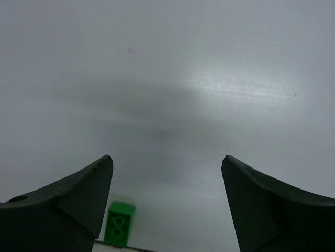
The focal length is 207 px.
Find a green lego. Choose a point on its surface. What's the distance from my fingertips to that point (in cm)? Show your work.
Where the fingertips would meet: at (167, 159), depth ≈ 14.9 cm
Green lego: at (119, 223), depth ≈ 25.8 cm
Ahead = object depth − fingertip depth = 25.8 − 14.9 = 10.9 cm
Right of the fingertips ≈ -6.2 cm
Down from the fingertips ≈ 9.7 cm
Total distance = √(ahead² + right² + down²) = √(10.9² + (-6.2)² + 9.7²) = 15.9 cm
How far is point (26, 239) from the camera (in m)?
0.060
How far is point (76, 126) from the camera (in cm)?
26.4
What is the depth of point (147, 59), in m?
0.243
